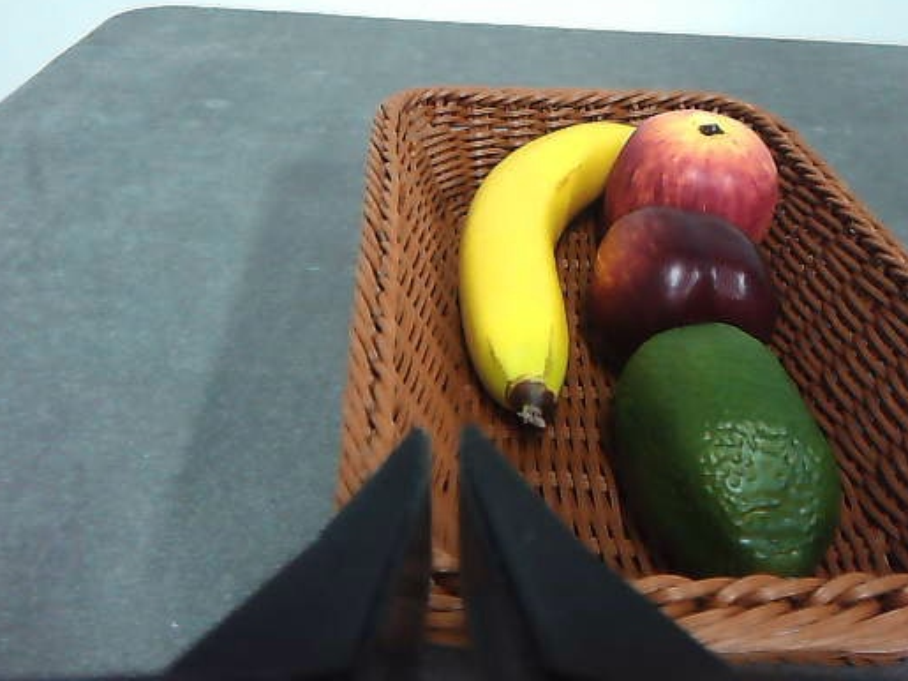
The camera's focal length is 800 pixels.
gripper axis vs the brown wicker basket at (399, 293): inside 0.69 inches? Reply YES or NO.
NO
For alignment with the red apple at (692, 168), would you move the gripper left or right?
right
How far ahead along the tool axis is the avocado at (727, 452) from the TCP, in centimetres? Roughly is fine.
roughly 7 centimetres
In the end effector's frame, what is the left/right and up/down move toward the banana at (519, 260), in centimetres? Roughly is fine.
right 3 centimetres / down 3 centimetres
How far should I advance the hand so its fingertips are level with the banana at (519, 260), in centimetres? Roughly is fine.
roughly 17 centimetres
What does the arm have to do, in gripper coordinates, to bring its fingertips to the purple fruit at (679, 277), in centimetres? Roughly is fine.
right 8 centimetres / down 3 centimetres / forward 15 centimetres
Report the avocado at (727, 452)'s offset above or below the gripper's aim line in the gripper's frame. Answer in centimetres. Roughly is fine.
down 5 centimetres
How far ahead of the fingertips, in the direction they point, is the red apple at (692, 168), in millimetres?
roughly 203 millimetres
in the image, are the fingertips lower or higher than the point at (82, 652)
higher
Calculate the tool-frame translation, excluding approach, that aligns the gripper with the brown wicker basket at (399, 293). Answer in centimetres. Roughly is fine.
left 2 centimetres / down 3 centimetres
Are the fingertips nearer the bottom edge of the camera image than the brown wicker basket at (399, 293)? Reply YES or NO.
YES
